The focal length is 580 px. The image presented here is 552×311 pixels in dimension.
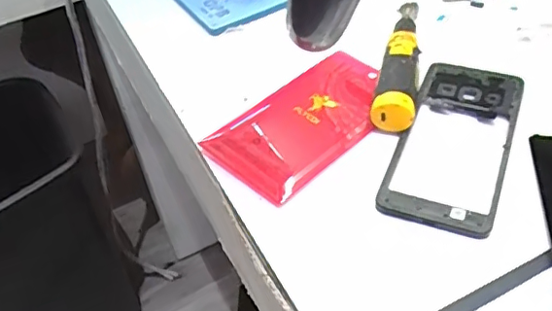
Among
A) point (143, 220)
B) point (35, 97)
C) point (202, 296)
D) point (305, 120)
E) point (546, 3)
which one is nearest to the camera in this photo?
point (305, 120)

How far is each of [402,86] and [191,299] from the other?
941mm

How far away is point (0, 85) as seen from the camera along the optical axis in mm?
920

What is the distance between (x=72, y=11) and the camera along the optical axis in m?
0.899

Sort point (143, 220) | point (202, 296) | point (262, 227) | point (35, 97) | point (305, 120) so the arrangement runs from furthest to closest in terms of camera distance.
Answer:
point (143, 220) > point (202, 296) > point (35, 97) > point (305, 120) > point (262, 227)

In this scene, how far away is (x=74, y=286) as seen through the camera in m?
1.234

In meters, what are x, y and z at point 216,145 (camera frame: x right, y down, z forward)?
(-0.045, -0.008, 0.438)

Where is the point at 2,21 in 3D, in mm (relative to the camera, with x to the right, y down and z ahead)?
(-362, -177, 771)

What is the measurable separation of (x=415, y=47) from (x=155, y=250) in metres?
1.047

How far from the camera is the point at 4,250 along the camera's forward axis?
88.5 centimetres

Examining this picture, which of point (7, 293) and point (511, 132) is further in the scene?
point (7, 293)

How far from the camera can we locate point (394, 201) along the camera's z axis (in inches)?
15.21

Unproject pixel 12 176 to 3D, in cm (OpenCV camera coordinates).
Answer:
(-53.6, 4.2, 118.4)

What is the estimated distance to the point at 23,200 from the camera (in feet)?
2.746

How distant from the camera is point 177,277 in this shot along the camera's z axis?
1279 millimetres

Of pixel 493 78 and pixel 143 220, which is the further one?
pixel 143 220

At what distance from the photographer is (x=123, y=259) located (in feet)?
4.188

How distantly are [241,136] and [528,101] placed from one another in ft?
0.717

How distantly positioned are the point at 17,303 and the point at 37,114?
340 millimetres

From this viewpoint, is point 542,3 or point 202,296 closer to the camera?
point 542,3

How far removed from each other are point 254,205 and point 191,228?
893 millimetres

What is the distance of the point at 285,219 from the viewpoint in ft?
1.338
